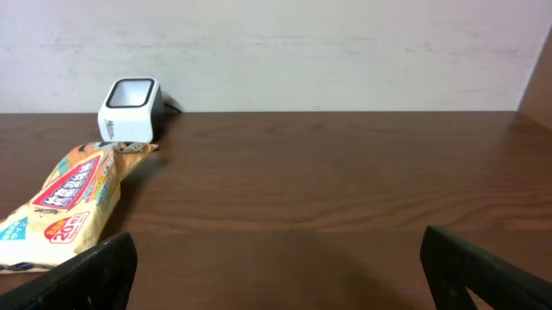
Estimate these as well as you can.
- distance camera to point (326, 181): 39.3 centimetres
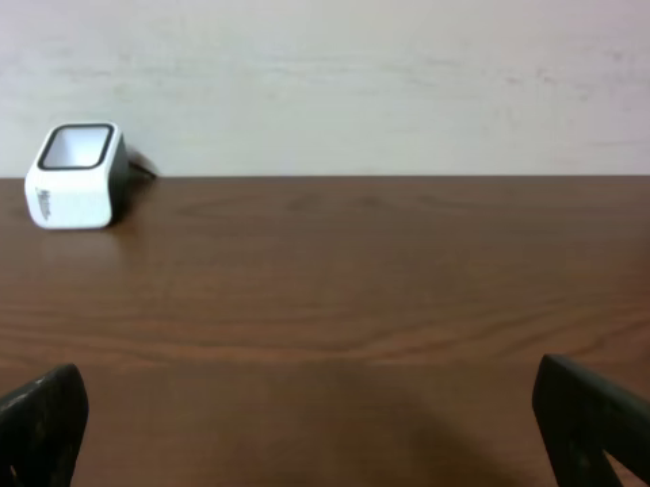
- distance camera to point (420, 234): 47.5 centimetres
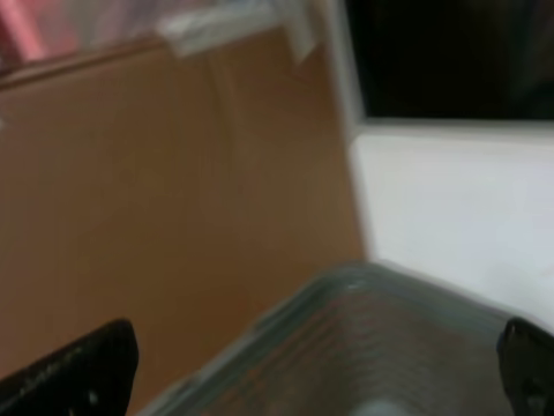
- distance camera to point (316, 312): 49.7 centimetres
